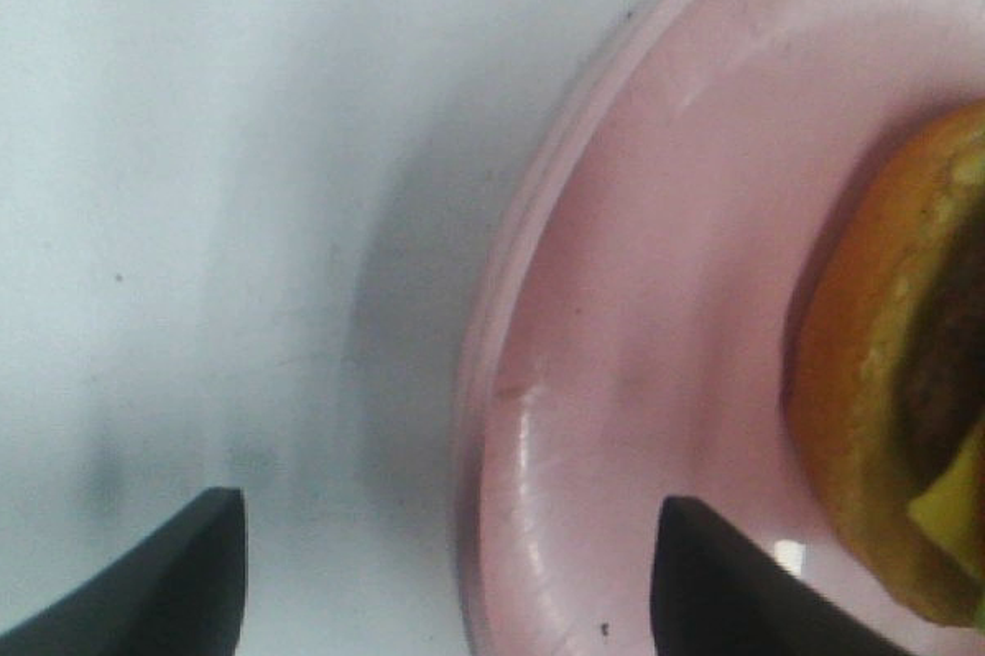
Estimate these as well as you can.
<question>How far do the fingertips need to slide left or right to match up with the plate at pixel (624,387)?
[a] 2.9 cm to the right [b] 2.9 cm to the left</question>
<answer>a</answer>
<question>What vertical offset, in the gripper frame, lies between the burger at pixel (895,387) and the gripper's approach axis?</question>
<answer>1.7 cm up</answer>
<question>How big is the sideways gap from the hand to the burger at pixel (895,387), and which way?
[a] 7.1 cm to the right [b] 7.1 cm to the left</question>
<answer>a</answer>
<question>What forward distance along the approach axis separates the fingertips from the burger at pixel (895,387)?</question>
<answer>2.0 cm</answer>
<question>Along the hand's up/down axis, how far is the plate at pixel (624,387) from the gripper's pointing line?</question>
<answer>1.3 cm up</answer>
